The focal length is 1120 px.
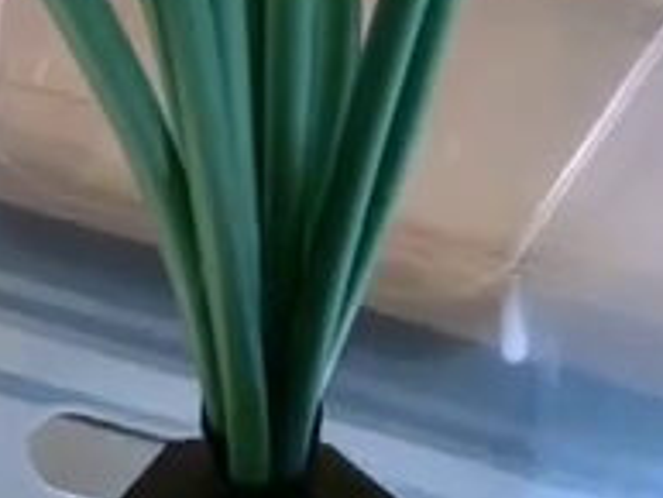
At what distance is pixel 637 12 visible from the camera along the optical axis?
19.9 centimetres

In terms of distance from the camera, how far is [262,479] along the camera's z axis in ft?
0.317

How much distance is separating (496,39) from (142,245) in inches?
3.53

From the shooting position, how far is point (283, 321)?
0.097m

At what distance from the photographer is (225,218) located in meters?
0.090

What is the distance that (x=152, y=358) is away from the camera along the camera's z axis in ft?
0.743

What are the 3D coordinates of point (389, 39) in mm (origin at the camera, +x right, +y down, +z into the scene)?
(4, -17, 92)

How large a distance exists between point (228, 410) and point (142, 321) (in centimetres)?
14.1

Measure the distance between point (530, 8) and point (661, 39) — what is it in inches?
0.91

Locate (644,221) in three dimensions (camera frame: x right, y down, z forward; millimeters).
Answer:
(61, -5, 233)

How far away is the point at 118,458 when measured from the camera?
0.690ft

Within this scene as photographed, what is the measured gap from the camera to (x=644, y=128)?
21.7 centimetres

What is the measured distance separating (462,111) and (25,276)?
0.306 ft

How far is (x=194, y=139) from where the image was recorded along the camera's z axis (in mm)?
88

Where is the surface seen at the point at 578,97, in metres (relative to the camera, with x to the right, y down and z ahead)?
(0.044, -0.027, 0.212)

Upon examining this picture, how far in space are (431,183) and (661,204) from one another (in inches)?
1.75

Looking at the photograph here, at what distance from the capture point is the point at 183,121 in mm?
88
